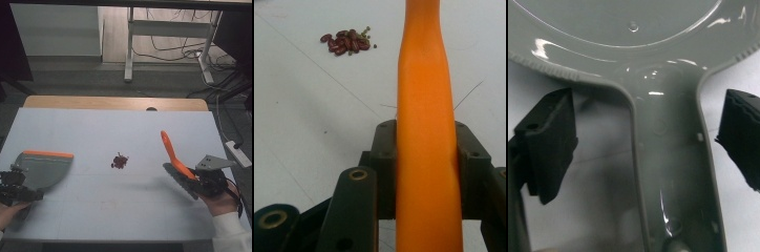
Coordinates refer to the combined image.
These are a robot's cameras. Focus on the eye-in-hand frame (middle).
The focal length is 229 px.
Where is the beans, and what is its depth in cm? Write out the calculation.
Pixel: (347, 43)
Edges: (327, 45), (369, 39)
Span in the image = √((369 - 327)² + (45 - 39)²) = 42 px
True span ≈ 5.1 cm
Distance = focal length · true span / span in the image = 229 · 5.1 / 42 = 27.8 cm
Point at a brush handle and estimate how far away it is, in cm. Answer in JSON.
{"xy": [427, 157], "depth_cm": 8.2}
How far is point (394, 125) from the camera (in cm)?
10.9
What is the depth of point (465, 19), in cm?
32.3
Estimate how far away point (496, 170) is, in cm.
7.3
